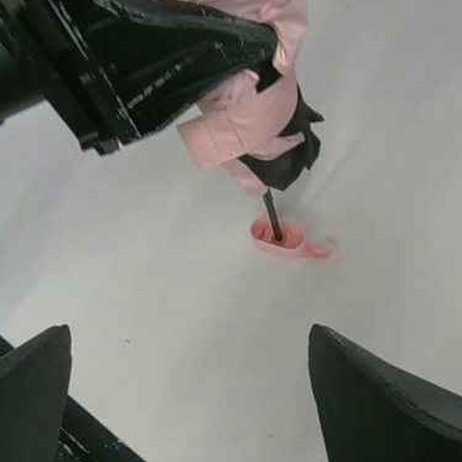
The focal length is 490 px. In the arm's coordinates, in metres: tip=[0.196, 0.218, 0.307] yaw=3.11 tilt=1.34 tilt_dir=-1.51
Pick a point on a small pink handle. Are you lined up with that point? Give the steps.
Small pink handle: pixel (320, 249)
Where the gripper would land if lowered straight down: (322, 440)
Gap right in the image: about 0.019 m
Gap up in the image: about 0.169 m
Image right, in the arm's axes = (cos(yaw), sin(yaw)) = (cos(3.11), sin(3.11)) = (-1.000, 0.032)
Image up, in the arm's axes = (-sin(yaw), cos(yaw)) = (-0.032, -1.000)
Move = gap right * image right + gap up * image up = 0.019 * (-1.000, 0.032) + 0.169 * (-0.032, -1.000) = (-0.024, -0.168) m
Target = tip + move = (0.196, 0.218) + (-0.024, -0.168) = (0.172, 0.050) m
Length of the move = sqrt((-0.024)^2 + (-0.168)^2) = 0.170 m
Lined up (within 0.02 m)? 0.170 >= 0.02, so no
